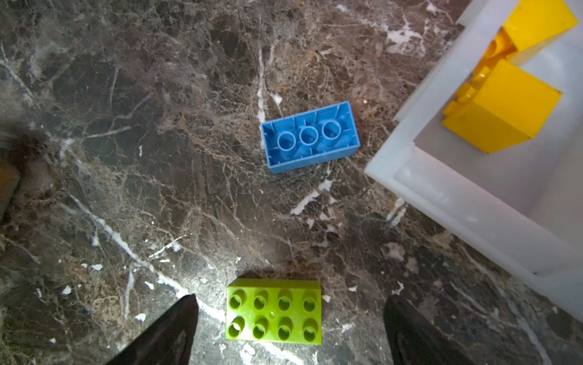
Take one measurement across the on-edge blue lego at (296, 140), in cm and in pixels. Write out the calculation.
Physical size ≈ 6.4 cm
Opposite edges: (265, 149), (355, 126)
Apparent size = √((355 - 265)² + (149 - 126)²) = 93 px
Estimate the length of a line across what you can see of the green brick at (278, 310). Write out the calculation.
Physical size ≈ 6.2 cm
Opposite edges: (226, 309), (320, 312)
Apparent size = √((320 - 226)² + (312 - 309)²) = 94 px
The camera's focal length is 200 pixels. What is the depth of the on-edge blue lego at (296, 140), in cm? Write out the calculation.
Distance from the camera = focal length · physical size / apparent size = 200 · 6.4 / 93 = 13.8 cm
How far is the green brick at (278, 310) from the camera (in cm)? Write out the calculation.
Distance from the camera = focal length · physical size / apparent size = 200 · 6.2 / 94 = 13.2 cm
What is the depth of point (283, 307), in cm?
13.4
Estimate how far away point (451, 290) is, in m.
0.143
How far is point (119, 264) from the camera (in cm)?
16.7
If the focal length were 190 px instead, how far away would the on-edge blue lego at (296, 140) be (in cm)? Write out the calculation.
Distance from the camera = focal length · physical size / apparent size = 190 · 6.4 / 93 = 13.1 cm
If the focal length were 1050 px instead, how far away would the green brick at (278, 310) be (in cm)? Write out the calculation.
Distance from the camera = focal length · physical size / apparent size = 1050 · 6.2 / 94 = 69.3 cm
